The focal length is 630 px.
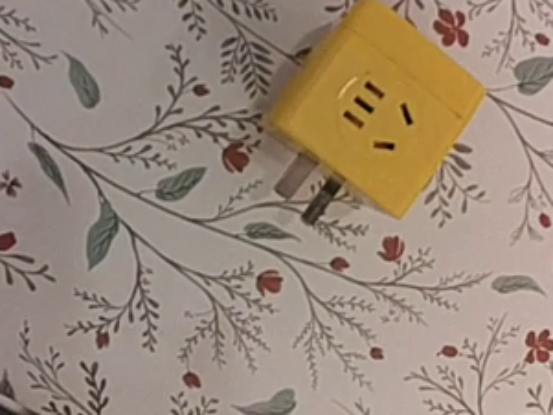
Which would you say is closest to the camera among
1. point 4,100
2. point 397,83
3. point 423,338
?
point 397,83

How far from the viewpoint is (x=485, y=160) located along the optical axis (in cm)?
28.2

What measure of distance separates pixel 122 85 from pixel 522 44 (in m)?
0.188

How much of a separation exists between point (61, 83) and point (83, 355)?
12.2cm

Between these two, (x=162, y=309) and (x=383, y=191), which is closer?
(x=383, y=191)

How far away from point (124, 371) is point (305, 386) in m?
0.083

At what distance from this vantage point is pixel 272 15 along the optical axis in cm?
26.3

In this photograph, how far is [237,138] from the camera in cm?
26.7

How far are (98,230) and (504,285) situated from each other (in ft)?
0.626

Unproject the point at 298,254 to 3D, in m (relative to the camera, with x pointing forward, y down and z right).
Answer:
(0.275, 0.021, 0.010)

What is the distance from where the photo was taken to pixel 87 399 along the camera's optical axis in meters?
0.271

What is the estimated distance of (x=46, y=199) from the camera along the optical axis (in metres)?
0.260

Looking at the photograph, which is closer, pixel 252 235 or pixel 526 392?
pixel 252 235

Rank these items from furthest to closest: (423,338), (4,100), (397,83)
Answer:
(423,338)
(4,100)
(397,83)

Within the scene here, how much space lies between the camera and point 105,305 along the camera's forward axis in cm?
26.8

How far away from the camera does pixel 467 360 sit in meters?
0.291

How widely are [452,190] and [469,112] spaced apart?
69 mm

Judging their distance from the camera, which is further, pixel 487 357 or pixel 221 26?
pixel 487 357

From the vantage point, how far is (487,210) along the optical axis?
0.285 metres

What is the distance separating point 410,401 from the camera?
29.0 cm

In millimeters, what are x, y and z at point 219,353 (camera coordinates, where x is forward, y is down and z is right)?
(276, 66, -25)

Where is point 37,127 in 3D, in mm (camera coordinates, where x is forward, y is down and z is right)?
(256, -34, -103)

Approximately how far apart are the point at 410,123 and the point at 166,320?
13.6 cm
